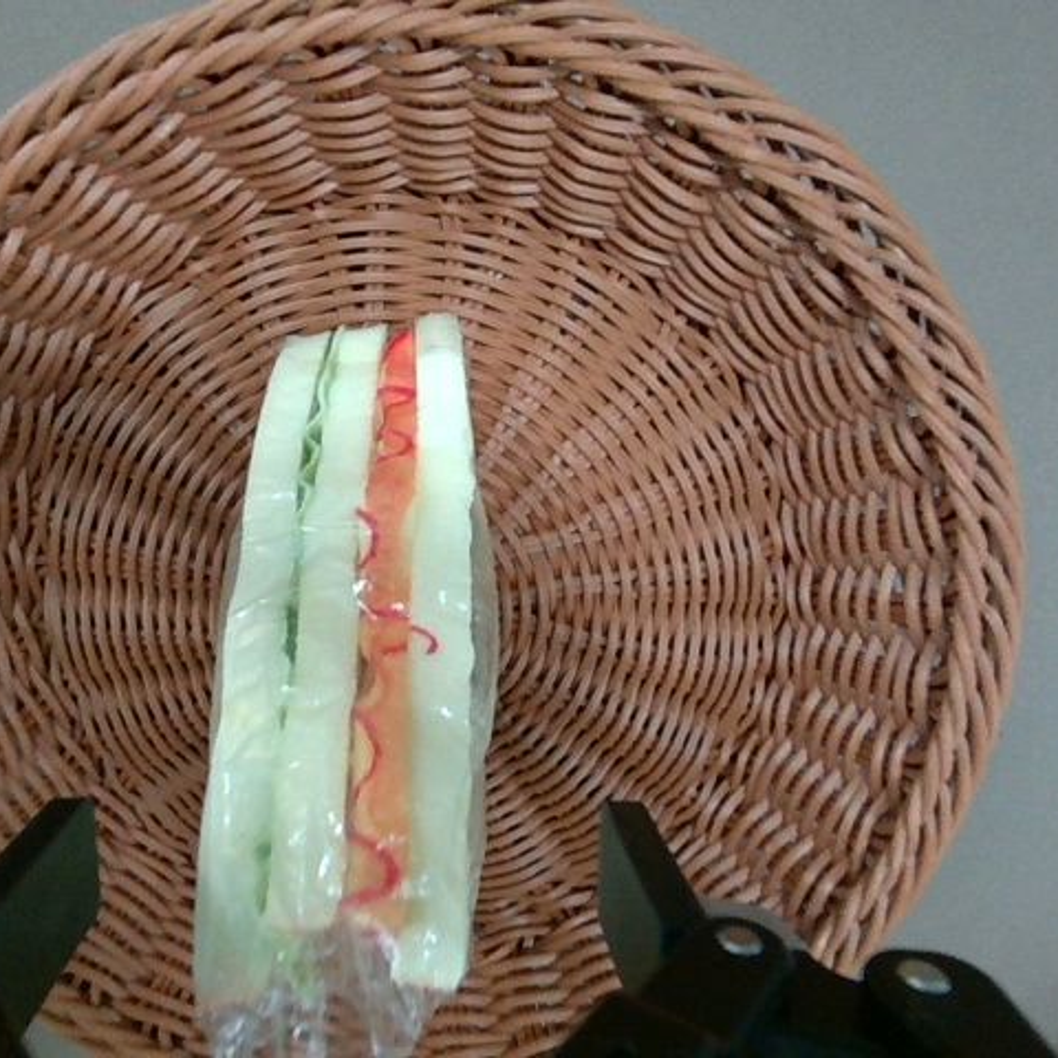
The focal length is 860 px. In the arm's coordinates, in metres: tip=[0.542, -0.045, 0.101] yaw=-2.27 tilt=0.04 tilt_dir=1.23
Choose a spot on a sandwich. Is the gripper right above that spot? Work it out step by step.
Sandwich: pixel (347, 686)
Going straight down, the gripper lands at: (354, 814)
Gap right in the picture ≈ -0.001 m
Gap up in the picture ≈ 0.026 m
Picture right, in the arm's axes = (cos(yaw), sin(yaw)) = (cos(-2.27), sin(-2.27)) = (-0.644, -0.765)
Picture up, in the arm's axes = (-sin(yaw), cos(yaw)) = (0.765, -0.644)
Move = gap right × picture right + gap up × picture up = -0.001 × (-0.644, -0.765) + 0.026 × (0.765, -0.644) = (0.021, -0.016) m
Target = tip + move = (0.542, -0.045) + (0.021, -0.016) = (0.563, -0.061) m
Length of the move = √(0.021² + (-0.016)²) = 0.026 m
Lined up (within 0.02 m)? 0.026 ≥ 0.02, so no
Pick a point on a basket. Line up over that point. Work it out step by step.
Basket: pixel (765, 441)
Going straight down, the gripper lands at: (354, 814)
Gap right in the picture ≈ 0.108 m
Gap up in the picture ≈ 0.064 m
Picture right, in the arm's axes = (cos(yaw), sin(yaw)) = (cos(-2.27), sin(-2.27)) = (-0.644, -0.765)
Picture up, in the arm's axes = (-sin(yaw), cos(yaw)) = (0.765, -0.644)
Move = gap right × picture right + gap up × picture up = 0.108 × (-0.644, -0.765) + 0.064 × (0.765, -0.644) = (-0.021, -0.124) m
Target = tip + move = (0.542, -0.045) + (-0.021, -0.124) = (0.521, -0.169) m
Length of the move = √((-0.021)² + (-0.124)²) = 0.126 m
Lined up before moving (within 0.02 m)? 0.126 ≥ 0.02, so no
